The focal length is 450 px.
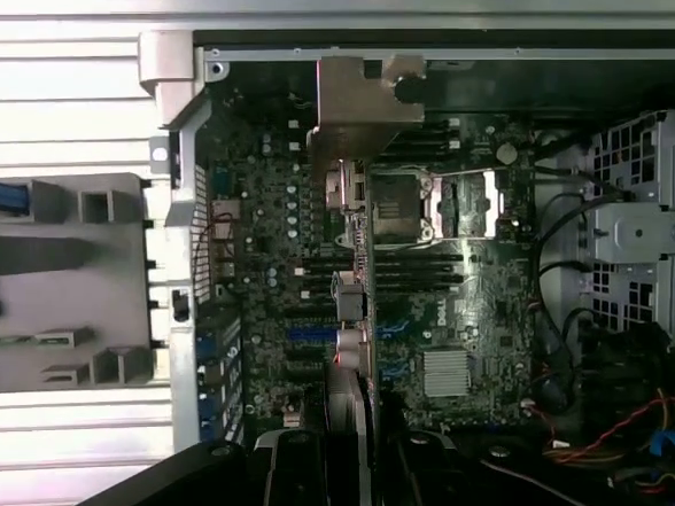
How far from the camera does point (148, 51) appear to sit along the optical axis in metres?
0.275

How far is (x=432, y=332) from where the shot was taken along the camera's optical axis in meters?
0.438

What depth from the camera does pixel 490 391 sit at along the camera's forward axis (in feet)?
1.452

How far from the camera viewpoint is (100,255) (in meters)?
0.434

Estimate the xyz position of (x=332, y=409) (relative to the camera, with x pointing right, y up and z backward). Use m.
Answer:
(-0.002, -0.046, -0.132)

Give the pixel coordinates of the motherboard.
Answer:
(262,249)

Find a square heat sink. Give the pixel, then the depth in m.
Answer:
[445,371], 0.435 m

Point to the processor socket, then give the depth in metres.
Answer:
(405, 210), 0.432 metres

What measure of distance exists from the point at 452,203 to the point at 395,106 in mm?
331

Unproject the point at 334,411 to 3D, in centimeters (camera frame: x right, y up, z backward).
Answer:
(-0.1, -4.7, -13.1)

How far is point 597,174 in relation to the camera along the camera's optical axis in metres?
0.445

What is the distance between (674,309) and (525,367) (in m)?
0.135

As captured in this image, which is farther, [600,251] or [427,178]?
[427,178]

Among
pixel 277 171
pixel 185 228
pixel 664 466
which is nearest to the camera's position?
pixel 185 228

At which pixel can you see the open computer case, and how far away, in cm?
(187, 217), 28.2 cm

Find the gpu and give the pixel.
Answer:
[351, 296]

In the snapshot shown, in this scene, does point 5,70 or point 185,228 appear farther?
point 5,70

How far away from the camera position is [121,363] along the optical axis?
40.1cm

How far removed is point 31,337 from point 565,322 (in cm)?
50.9

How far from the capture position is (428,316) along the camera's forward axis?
43.8 centimetres

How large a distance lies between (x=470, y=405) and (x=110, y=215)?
382 millimetres

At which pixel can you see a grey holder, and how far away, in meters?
[67,285], 0.432 meters

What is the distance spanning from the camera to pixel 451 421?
1.445 ft
